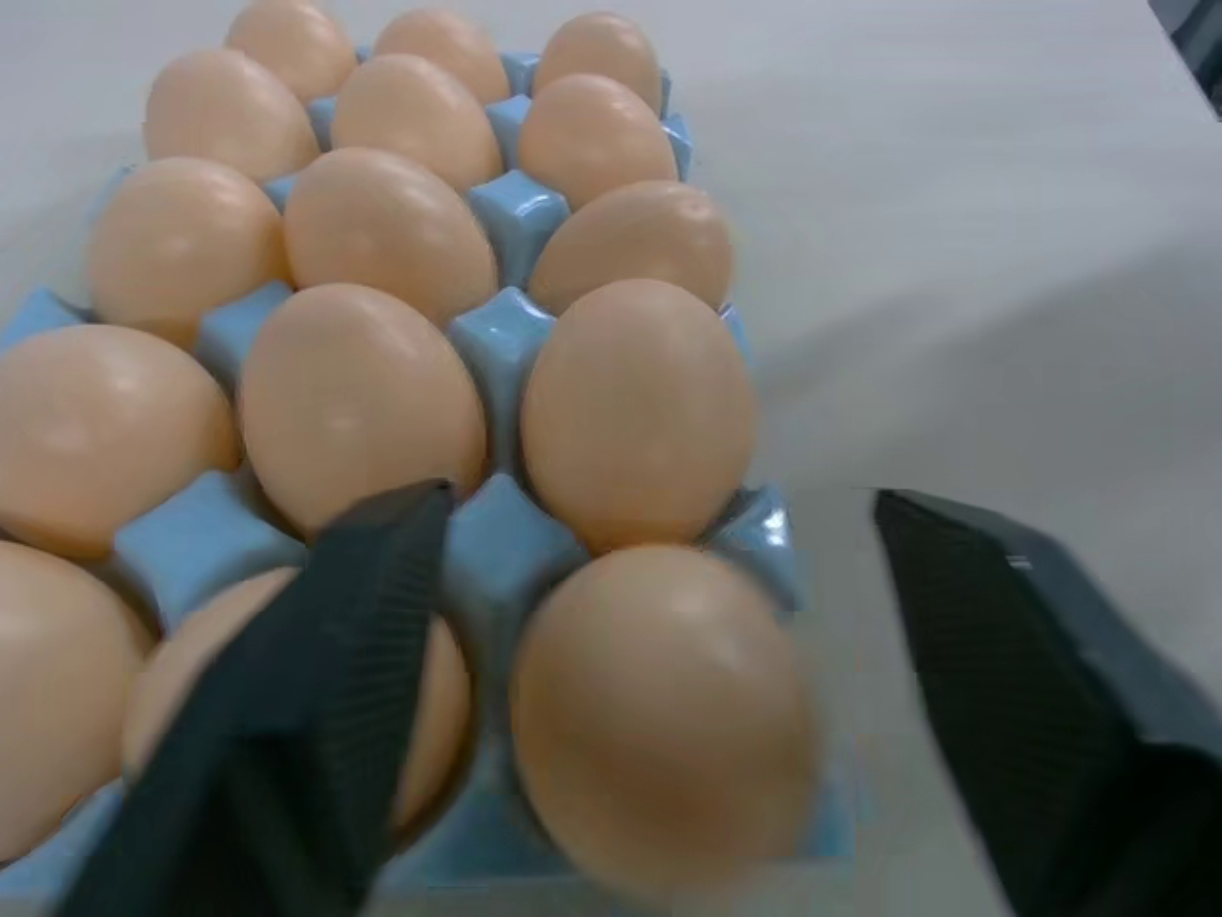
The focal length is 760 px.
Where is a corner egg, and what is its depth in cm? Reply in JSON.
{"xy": [661, 709], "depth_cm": 8.6}
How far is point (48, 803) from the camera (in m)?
0.102
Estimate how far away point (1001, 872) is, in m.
0.073
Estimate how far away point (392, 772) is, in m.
0.074
